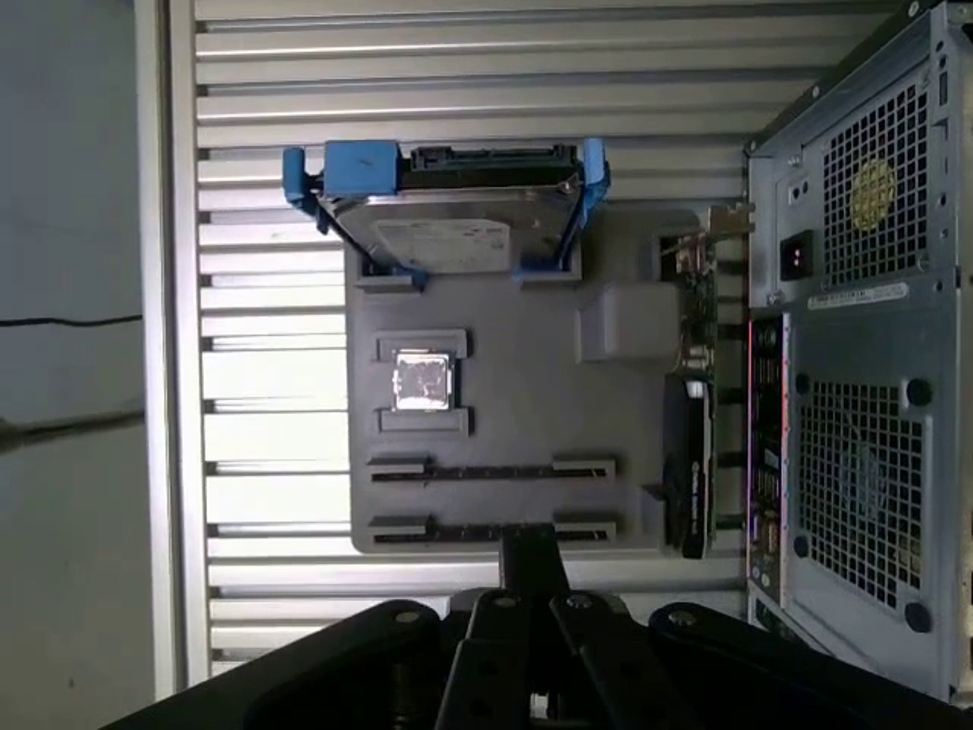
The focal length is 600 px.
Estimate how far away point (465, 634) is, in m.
0.108
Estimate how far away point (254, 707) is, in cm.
8.1
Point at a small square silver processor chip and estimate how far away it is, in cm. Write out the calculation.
Position in the image: (423, 373)
Edge pixels: (393, 380), (452, 380)
Size in the image = 452 - 393 = 59 px
Actual size ≈ 3.5 cm
Distance = focal length × actual size / size in the image = 600 × 3.5 / 59 = 35.6 cm
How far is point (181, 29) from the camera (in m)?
0.372
